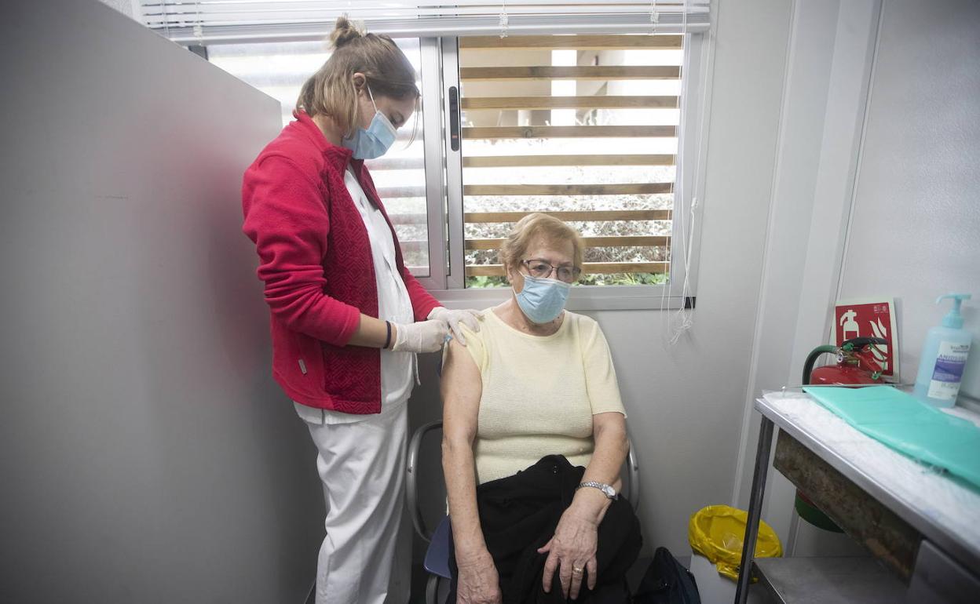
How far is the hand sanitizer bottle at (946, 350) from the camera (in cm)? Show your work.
Endpoints: (960, 293), (932, 405)
Real size: about 25.4 cm
Size in pixels = sqrt((960 - 932)^2 + (405 - 293)^2) = 115 px
Focal length: about 380 px
Depth = focal length * real size / size in pixels = 380 * 25.4 / 115 = 83.9 cm
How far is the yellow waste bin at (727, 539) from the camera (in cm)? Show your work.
Endpoints: (697, 555), (761, 520)
Real size: about 24.6 cm
Size in pixels = sqrt((761 - 697)^2 + (555 - 520)^2) = 73 px
Depth = focal length * real size / size in pixels = 380 * 24.6 / 73 = 128.1 cm
